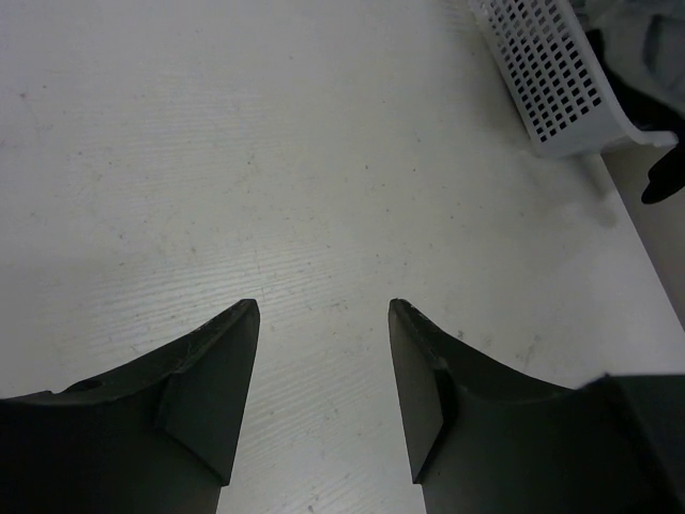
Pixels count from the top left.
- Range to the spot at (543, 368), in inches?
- 15.0 inches.
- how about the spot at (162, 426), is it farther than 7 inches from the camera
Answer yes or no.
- No.
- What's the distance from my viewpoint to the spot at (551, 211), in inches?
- 18.2 inches.
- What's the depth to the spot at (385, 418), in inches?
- 11.4 inches.
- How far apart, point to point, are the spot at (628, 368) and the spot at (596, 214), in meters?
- 0.185 meters.
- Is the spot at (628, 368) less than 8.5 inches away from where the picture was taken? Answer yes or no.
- No.
